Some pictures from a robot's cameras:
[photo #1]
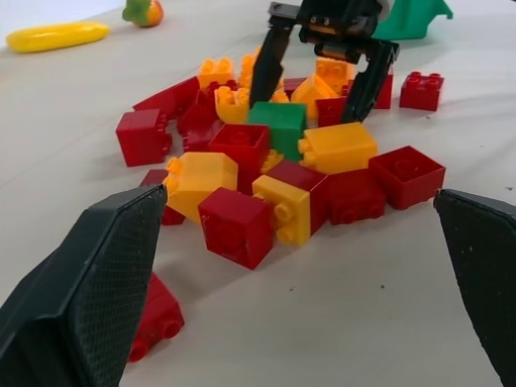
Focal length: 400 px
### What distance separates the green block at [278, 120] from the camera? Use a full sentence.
The scene depth at the green block at [278, 120] is 26.4 cm.

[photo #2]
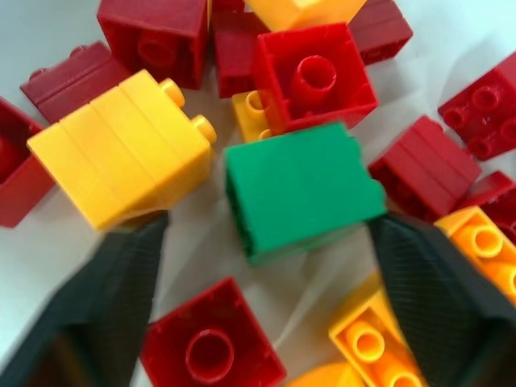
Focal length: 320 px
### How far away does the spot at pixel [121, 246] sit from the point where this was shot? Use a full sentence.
From where the picture was taken, the spot at pixel [121, 246] is about 7.1 cm away.

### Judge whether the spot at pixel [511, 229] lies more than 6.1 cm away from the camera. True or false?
true

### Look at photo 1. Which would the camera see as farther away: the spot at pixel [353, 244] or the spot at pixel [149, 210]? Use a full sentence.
Of the spot at pixel [353, 244] and the spot at pixel [149, 210], the one sitting further away is the spot at pixel [353, 244].

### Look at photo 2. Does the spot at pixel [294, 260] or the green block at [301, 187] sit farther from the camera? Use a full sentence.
Given the spot at pixel [294, 260] and the green block at [301, 187], the farther one from the lens is the spot at pixel [294, 260].

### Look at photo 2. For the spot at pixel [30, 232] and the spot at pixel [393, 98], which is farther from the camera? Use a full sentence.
Checking the spot at pixel [30, 232] against the spot at pixel [393, 98], the farther from the camera turns out to be the spot at pixel [393, 98].

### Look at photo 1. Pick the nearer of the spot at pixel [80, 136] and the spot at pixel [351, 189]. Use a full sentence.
Looking at the spot at pixel [80, 136] and the spot at pixel [351, 189], the camera sits closer to the spot at pixel [351, 189].

